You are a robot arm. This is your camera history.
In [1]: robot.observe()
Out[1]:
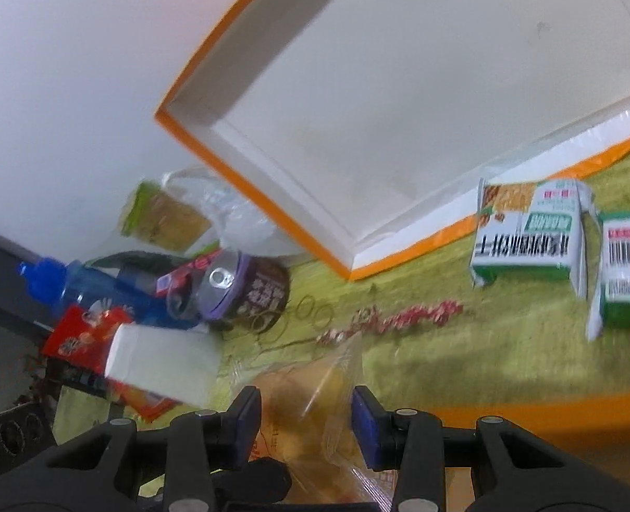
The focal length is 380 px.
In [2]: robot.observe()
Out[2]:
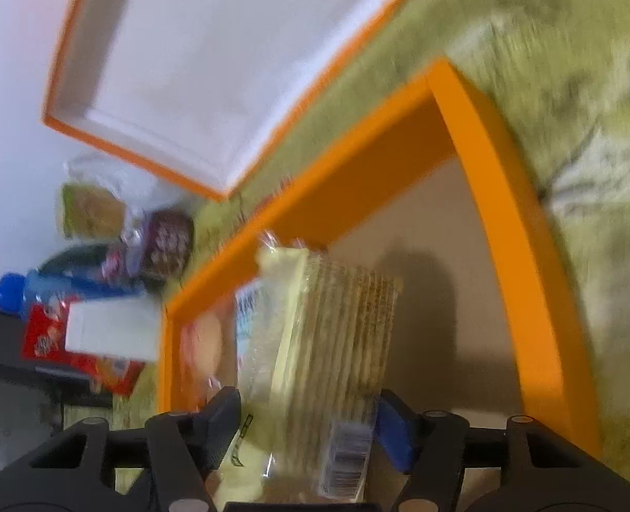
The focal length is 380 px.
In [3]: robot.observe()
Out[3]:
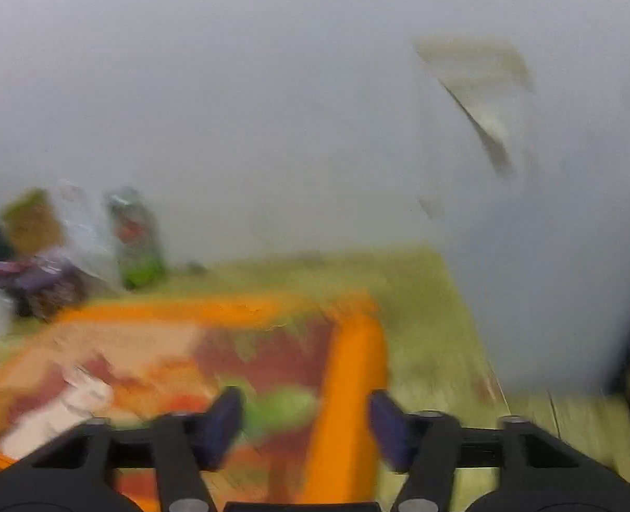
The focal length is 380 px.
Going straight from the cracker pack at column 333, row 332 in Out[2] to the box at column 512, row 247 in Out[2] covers 0.07 meters.
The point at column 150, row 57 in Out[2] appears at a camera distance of 0.36 meters.
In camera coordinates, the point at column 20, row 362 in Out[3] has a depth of 0.33 meters.
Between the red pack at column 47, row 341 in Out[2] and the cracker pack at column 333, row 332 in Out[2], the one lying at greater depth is the red pack.
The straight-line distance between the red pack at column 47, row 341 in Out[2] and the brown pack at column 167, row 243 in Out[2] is 0.38 meters.
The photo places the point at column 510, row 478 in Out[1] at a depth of 0.06 meters.
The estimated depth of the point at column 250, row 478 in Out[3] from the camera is 0.19 meters.
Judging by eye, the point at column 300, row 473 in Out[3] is 0.19 meters from the camera.
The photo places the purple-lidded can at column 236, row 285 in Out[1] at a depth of 0.46 meters.
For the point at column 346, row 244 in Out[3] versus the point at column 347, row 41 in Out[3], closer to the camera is the point at column 347, row 41 in Out[3].
